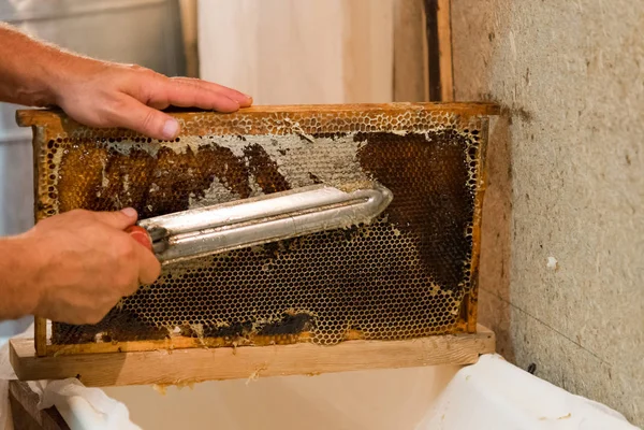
For a two-finger grasp, how wide is the stainless steel blade (mm)? No need to be exact. Reply in plain English. -> The width of the stainless steel blade is 44 mm.
Okay, and how long is the stainless steel blade (mm)? No need to be exact. Reply in plain English. -> The maximum extent of the stainless steel blade is roughly 233 mm.
Let me know the length of the honeycomb frame near (272,177). Use mm. No need to be exact. Reply in plain English. -> The estimated length of the honeycomb frame near (272,177) is 442 mm.
